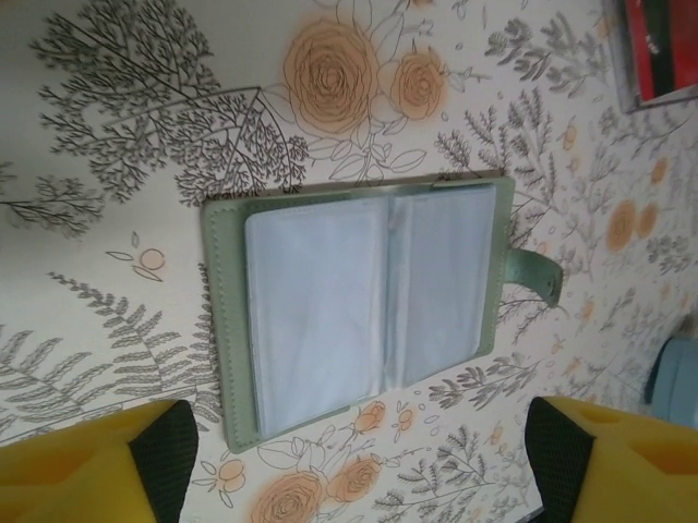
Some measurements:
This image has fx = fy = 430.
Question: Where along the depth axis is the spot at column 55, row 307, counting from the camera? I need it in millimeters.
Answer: 128

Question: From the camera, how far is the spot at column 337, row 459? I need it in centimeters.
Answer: 21.5

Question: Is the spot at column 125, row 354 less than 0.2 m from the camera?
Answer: Yes.

